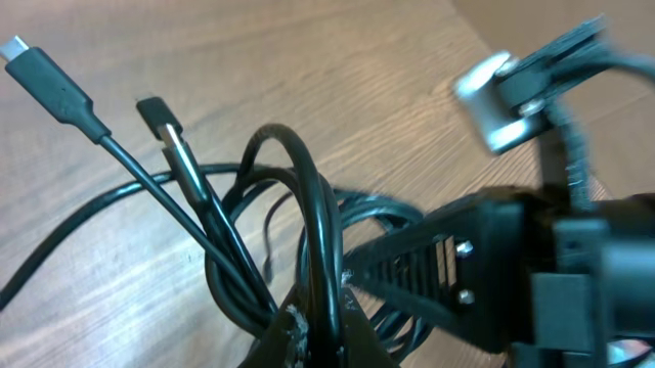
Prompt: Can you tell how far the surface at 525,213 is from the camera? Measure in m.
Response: 0.135 m from the camera.

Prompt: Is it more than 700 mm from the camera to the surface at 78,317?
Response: no

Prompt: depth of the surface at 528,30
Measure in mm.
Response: It's about 654 mm away.

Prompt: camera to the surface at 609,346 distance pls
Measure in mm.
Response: 106 mm from the camera.

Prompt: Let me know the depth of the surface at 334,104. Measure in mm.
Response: It's about 490 mm away.

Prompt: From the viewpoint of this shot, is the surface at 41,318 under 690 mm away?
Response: yes

